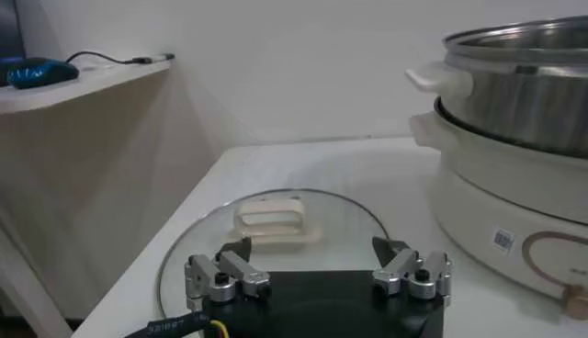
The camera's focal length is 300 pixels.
Query: What's the depth of the white handle located at (268, 216) in this frame?
Result: About 36.0 cm.
Query: So how far is the spot at pixel (549, 120) from the white handle located at (268, 216)?
Result: About 27.6 cm apart.
Query: What distance separates the spot at pixel (198, 242) from the camera?
Result: Roughly 40.5 cm from the viewpoint.
Query: Estimate the distance between the camera and the steamer located at (514, 138).
Result: 24.1 cm, roughly.
